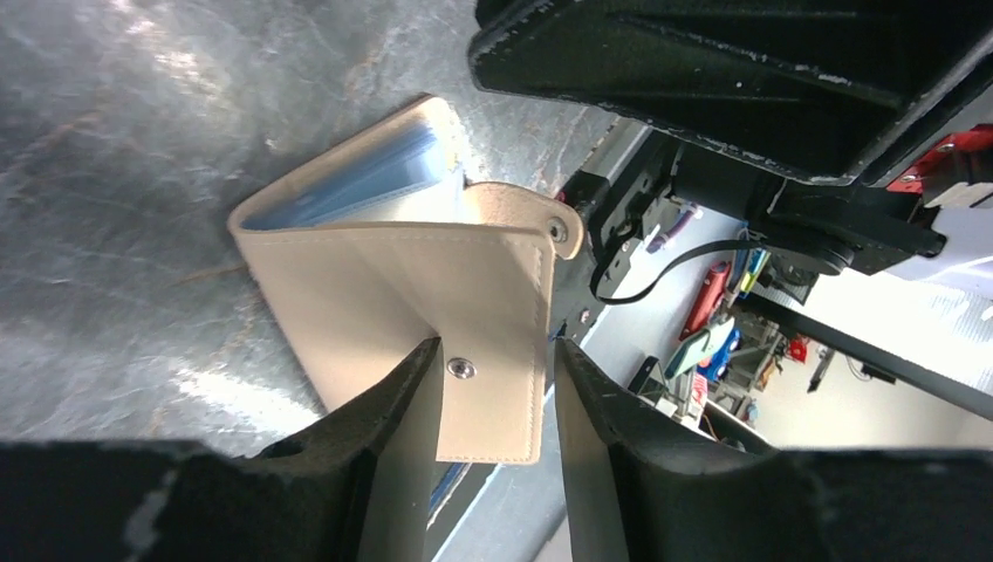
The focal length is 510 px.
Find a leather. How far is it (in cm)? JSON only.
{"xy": [374, 286], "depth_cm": 13.4}
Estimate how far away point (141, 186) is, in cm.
11.0
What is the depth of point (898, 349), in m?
3.464
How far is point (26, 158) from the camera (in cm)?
9.4
